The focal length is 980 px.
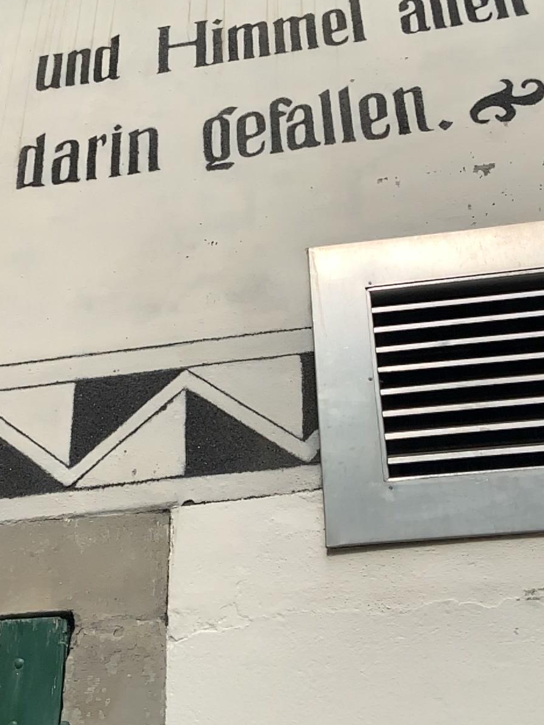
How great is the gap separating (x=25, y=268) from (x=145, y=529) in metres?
0.60

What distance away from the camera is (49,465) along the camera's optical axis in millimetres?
1688

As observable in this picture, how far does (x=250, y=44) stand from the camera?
205 centimetres

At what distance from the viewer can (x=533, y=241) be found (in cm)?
170

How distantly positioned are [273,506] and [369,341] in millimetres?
334

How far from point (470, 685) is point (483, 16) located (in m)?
1.31

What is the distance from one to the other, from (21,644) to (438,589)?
0.65 meters

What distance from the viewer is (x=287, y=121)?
6.32 feet

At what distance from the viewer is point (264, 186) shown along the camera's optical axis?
6.12ft

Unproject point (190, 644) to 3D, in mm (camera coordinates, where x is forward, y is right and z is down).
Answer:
(1504, -122, 422)

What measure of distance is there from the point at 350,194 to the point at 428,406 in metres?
0.45

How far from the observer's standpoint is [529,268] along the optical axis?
1.70 m

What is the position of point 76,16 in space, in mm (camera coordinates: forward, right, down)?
(2216, -452, -798)

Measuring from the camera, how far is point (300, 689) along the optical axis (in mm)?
1435

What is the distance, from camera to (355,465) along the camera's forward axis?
1.55 meters

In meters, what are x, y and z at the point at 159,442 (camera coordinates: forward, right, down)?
(1.66, -0.19, 0.13)

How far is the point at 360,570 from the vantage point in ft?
4.90
